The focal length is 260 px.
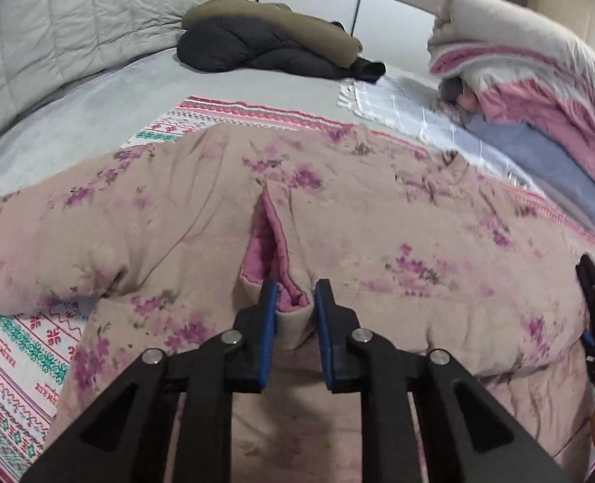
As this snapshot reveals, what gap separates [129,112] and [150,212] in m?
0.32

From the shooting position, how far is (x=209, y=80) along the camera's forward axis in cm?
47.5

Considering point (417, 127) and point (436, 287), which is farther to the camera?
point (417, 127)

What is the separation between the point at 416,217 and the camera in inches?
9.60

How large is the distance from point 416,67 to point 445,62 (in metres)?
1.48

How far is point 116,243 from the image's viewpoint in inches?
5.59

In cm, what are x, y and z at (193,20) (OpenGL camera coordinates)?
(-30.9, 64.5, -50.6)

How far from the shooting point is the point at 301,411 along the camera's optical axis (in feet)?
0.39

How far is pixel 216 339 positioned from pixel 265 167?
19.6cm

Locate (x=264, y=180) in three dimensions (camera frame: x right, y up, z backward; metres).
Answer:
(-0.030, 0.055, -0.228)

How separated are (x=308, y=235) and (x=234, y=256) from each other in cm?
5.8

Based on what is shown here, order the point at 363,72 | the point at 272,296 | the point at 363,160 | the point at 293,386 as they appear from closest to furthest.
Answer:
the point at 272,296, the point at 293,386, the point at 363,160, the point at 363,72

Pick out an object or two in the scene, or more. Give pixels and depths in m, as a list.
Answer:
- floral padded jacket [390, 231]: 0.219 m

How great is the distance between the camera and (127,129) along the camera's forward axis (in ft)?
1.01

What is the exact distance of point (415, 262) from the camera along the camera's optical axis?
20.0 cm

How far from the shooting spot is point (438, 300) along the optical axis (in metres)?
0.18

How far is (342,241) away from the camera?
20.0cm

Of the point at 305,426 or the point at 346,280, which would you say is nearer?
the point at 305,426
